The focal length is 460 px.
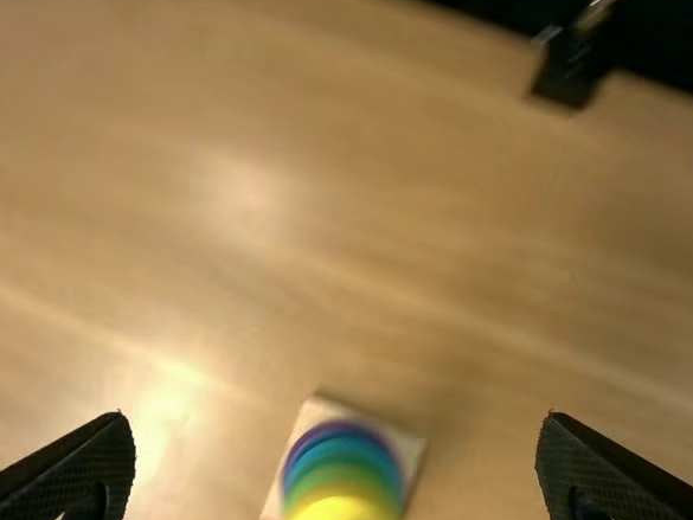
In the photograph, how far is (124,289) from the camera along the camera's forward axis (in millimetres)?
344

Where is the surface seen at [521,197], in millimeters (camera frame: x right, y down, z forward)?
(136, -49, 362)

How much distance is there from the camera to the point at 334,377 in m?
0.332

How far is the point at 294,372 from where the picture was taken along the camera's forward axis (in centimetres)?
33.2

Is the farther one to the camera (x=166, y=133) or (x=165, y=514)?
(x=166, y=133)

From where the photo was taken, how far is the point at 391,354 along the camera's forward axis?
13.21 inches

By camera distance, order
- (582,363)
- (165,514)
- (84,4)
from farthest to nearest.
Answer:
(84,4) → (582,363) → (165,514)

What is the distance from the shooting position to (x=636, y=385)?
0.332m

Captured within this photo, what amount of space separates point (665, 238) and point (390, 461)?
270 mm

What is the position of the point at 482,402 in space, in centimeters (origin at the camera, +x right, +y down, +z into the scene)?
(9.7, 10.2, 32.9)

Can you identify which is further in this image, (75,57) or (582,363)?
(75,57)

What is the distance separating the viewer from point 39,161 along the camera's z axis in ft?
1.202

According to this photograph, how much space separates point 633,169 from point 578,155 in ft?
0.143

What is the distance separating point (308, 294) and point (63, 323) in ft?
0.614

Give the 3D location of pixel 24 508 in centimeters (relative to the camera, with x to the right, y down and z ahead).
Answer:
(-4.5, 3.5, 6.2)

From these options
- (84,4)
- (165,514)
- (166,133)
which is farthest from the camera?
(84,4)

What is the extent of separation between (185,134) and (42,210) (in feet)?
0.422

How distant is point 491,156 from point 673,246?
154 millimetres

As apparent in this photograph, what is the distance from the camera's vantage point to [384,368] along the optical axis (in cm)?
33.3

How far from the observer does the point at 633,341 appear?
33.9 cm

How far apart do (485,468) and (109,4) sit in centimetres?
48.6

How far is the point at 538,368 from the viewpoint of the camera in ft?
1.096

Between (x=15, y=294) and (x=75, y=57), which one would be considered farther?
(x=75, y=57)
